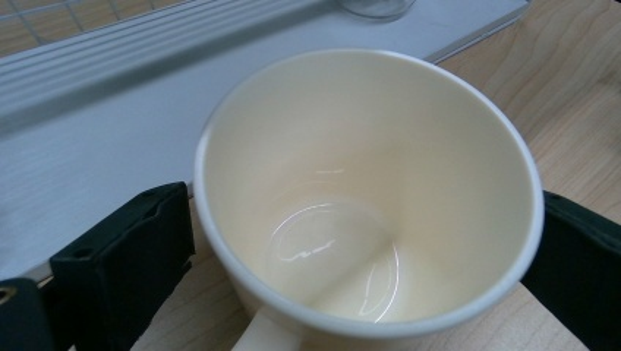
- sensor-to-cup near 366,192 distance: 14.4cm
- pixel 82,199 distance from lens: 14.9cm
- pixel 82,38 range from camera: 21.3cm
